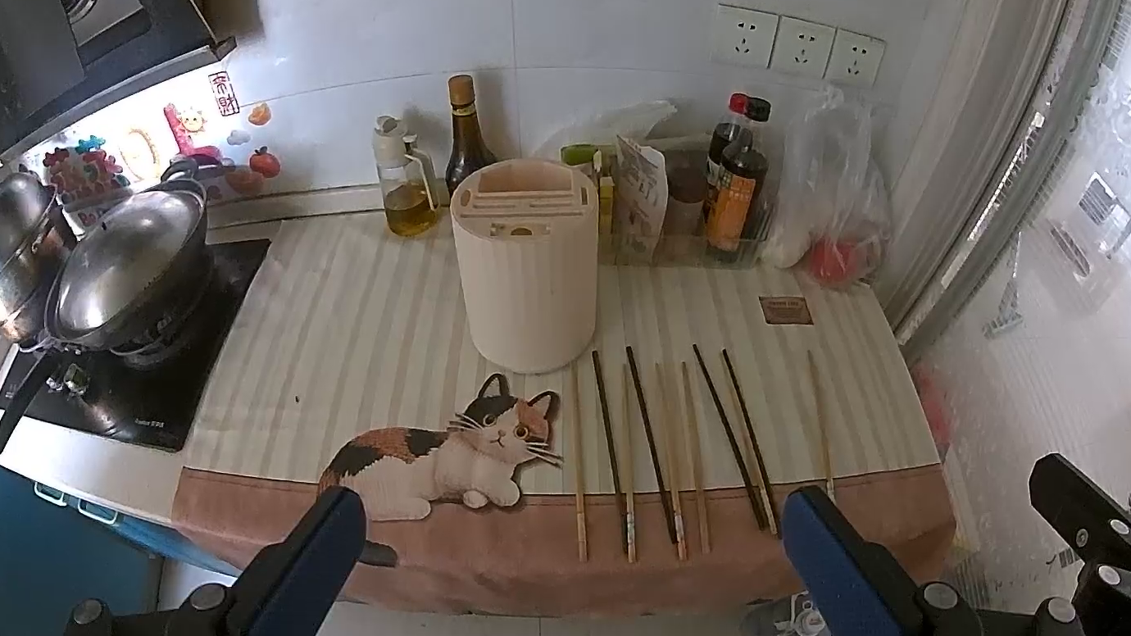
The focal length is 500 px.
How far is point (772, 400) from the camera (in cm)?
57.2
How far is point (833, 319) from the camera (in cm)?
65.3
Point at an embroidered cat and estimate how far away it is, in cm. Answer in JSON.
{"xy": [402, 470], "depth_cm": 51.1}
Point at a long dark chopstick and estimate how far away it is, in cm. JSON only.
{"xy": [666, 500], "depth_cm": 49.6}
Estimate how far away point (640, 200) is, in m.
0.633
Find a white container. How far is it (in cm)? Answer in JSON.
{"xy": [525, 215], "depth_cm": 46.2}
